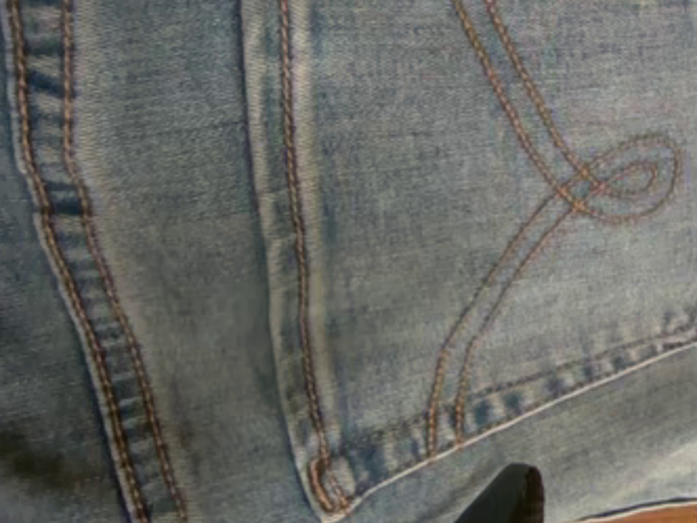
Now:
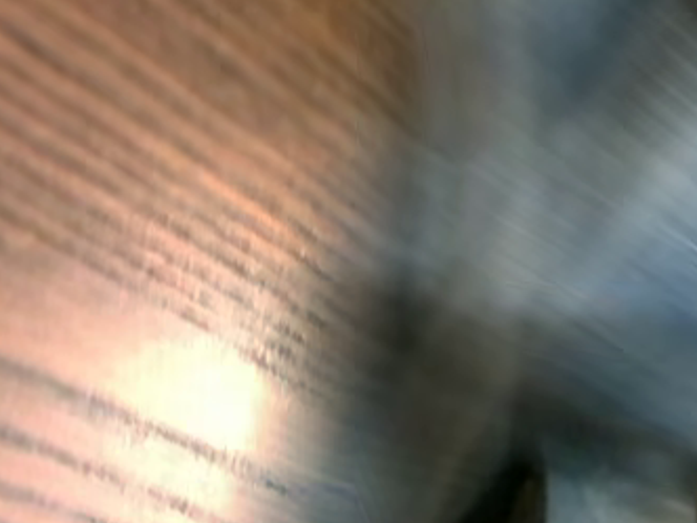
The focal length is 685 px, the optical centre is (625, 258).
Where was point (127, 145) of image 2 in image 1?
out of view
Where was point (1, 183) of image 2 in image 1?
out of view
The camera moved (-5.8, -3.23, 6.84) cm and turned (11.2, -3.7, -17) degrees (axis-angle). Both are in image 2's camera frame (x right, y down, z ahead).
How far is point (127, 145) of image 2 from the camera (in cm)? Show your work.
Same point in image 1: out of view, so can't triangulate
Depth by eye: about 8.2 cm
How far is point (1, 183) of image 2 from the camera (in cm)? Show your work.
Same point in image 1: out of view, so can't triangulate
Depth by eye: about 8.1 cm
